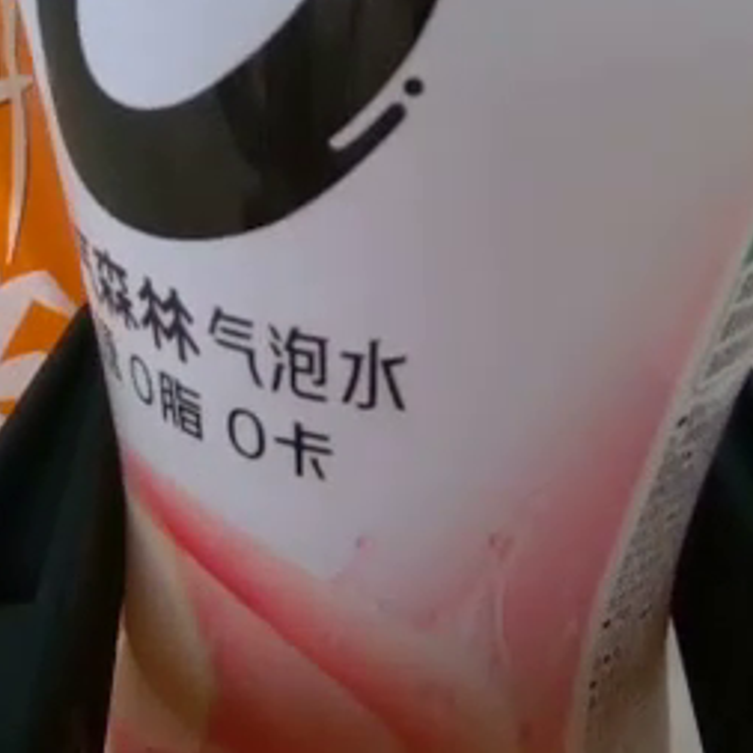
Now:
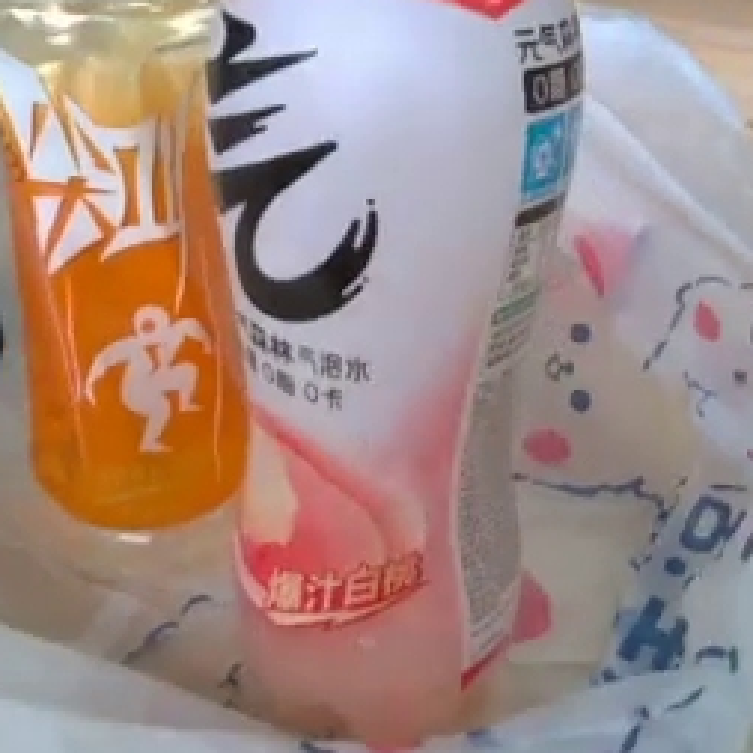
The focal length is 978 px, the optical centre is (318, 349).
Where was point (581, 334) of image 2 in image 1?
hidden
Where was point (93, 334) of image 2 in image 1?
out of view
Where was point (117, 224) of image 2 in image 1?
out of view
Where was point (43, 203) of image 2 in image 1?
out of view
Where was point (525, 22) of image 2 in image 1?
out of view
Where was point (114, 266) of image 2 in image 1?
out of view
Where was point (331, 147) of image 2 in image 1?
out of view
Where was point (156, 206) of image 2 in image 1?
out of view
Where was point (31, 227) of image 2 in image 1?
out of view
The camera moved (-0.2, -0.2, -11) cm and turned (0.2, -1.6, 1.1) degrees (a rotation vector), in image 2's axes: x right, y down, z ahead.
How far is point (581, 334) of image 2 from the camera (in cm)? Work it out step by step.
In image 1: hidden, so can't triangulate
Depth ≈ 32.3 cm
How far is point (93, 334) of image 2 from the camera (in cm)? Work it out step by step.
In image 1: out of view, so can't triangulate
Depth ≈ 23.9 cm
